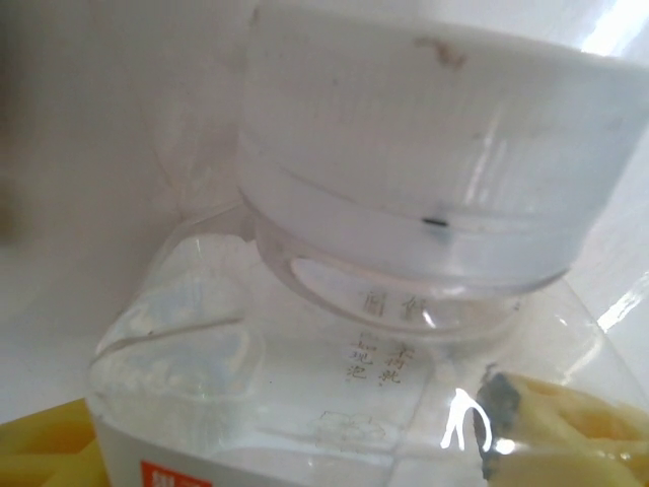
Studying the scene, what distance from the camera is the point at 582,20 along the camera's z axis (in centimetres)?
7.0

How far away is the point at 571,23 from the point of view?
2.78 inches

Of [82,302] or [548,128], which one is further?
[82,302]

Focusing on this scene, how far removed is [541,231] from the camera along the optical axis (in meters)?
0.092

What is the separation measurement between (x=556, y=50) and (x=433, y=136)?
26 mm

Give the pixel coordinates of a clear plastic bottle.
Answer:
(335, 335)

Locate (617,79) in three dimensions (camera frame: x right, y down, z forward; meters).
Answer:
(0.056, -0.031, 0.075)

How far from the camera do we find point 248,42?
2.95 inches

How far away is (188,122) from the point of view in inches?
3.26

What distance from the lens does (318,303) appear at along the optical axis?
0.099 metres

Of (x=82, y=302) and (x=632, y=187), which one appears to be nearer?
(x=632, y=187)

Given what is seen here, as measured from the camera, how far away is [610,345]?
105 mm

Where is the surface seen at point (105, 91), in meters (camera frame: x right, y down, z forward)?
(-0.045, -0.031, 0.081)

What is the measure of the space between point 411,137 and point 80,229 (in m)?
0.081

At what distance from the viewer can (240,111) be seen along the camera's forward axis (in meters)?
0.081

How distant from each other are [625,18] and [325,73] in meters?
0.054
